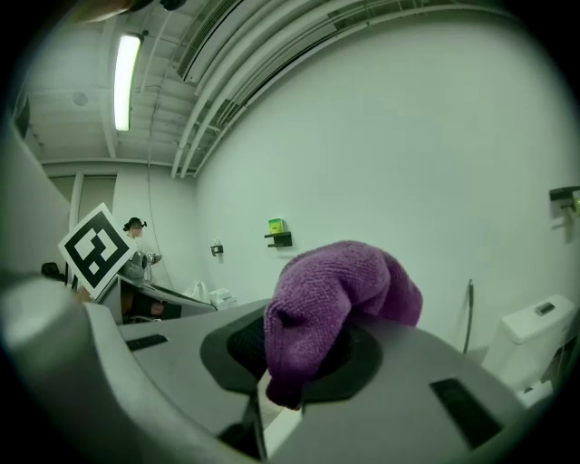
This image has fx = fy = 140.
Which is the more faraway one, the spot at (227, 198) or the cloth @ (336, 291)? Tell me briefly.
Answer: The spot at (227, 198), by depth.
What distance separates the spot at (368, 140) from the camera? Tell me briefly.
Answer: Depth: 22.6 inches.
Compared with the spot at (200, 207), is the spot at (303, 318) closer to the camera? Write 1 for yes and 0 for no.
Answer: 1
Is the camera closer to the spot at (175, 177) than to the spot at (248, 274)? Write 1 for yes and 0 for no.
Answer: 0
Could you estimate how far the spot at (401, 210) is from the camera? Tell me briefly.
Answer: 20.4 inches from the camera.
